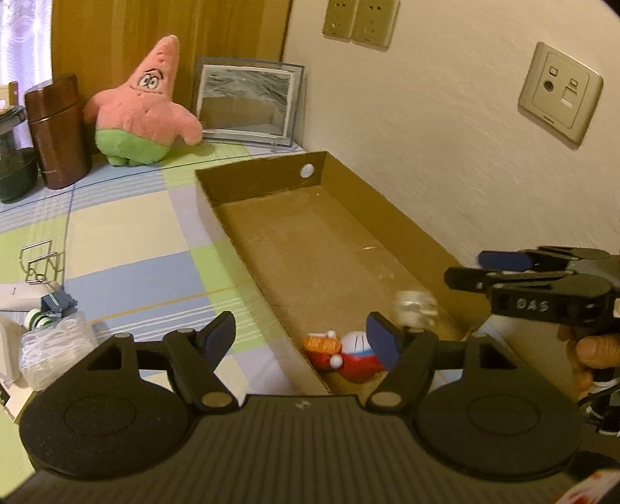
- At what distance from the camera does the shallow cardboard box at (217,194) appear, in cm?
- Roughly 38.5 cm.
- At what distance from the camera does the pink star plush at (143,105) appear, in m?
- Roughly 0.382 m.
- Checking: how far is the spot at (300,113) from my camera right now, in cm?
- Roughly 57.3 cm.
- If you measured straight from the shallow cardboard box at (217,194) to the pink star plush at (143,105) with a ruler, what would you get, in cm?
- Roughly 21.3 cm.
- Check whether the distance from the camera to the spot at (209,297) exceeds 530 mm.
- No.
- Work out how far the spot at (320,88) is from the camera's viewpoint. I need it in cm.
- Roughly 49.8 cm.
